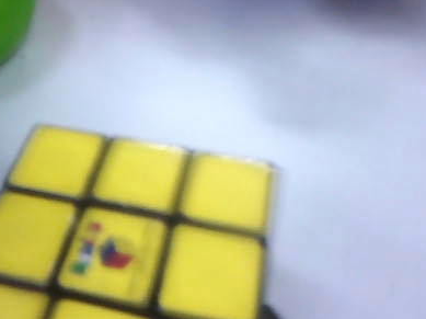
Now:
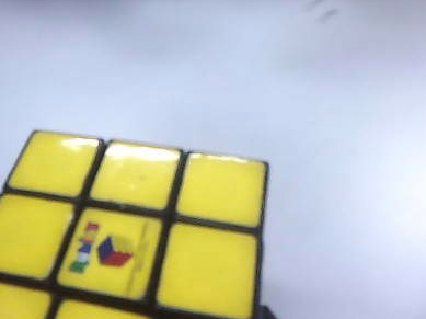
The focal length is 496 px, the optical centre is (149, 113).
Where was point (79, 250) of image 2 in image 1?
moved
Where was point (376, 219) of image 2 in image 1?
out of view
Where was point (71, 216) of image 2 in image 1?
moved
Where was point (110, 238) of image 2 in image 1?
moved
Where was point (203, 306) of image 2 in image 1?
moved
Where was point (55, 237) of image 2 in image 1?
moved
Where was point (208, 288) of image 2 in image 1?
moved
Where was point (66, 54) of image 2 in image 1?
[196, 98]
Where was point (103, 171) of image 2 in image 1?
moved
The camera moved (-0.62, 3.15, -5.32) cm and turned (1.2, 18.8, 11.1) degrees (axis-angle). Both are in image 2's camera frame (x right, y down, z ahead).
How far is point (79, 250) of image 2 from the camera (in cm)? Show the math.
In image 1: it moved, so can't triangulate
Depth ≈ 9.3 cm
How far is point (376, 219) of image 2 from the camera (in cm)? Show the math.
In image 1: out of view, so can't triangulate
Depth ≈ 19.8 cm
